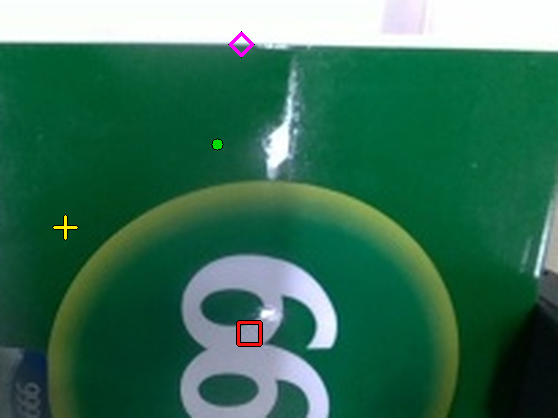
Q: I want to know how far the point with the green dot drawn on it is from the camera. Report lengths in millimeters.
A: Roughly 71 mm.
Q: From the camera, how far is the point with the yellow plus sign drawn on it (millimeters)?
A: 71 mm.
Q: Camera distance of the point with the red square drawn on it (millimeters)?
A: It's 77 mm away.
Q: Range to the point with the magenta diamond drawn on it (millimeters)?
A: Its depth is about 69 mm.
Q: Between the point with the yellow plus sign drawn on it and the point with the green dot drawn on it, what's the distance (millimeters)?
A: Close to 22 mm.
